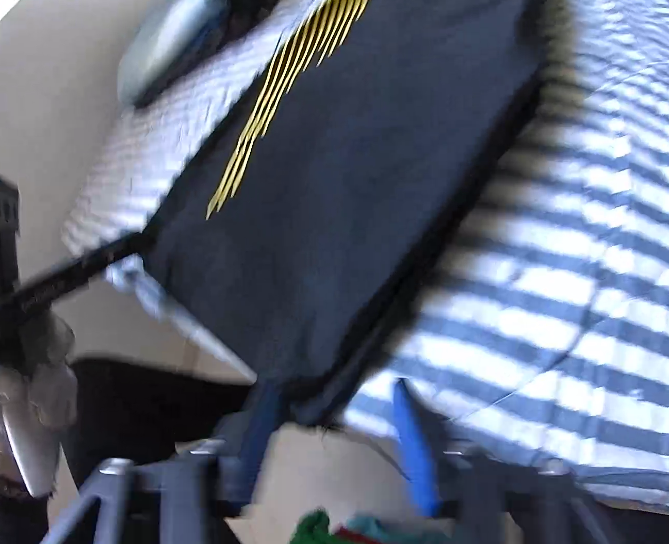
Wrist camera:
Operator: camera to the surface at (148, 171) longer than camera to the surface at (223, 227)? (Y/N)
Robot: Y.
Operator: What's the camera's distance to the surface at (578, 144)?
Robot: Roughly 0.121 m.
Operator: Give me the depth of the surface at (410, 38).
Robot: Roughly 0.175 m.
Operator: what depth is the surface at (395, 247) at
Robot: Roughly 0.136 m.
Operator: Please estimate how far the surface at (410, 38) lies from the surface at (148, 171).
Robot: Roughly 0.309 m.
Operator: Tell me how far it is between the surface at (408, 123) and the surface at (578, 144).
Robot: Roughly 0.095 m.
